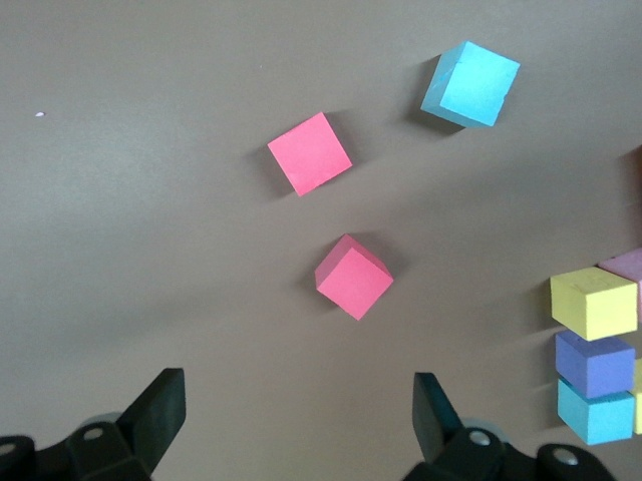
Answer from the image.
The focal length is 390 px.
Lining up the fingers on the light blue block at (473, 77) means moving them 15 cm to the right and 20 cm up.
From the end effector fingertips to the pinkish-red block at (353, 278) it is 25 cm.
The horizontal offset in the image from the tool tip to the yellow block at (594, 300) is 31 cm to the right.
Projected onto the approach axis, the distance from the fingertips to the light blue block at (473, 77) comes to 22 cm.
As far as I can tell, the yellow block at (594, 300) is 43 cm from the camera.
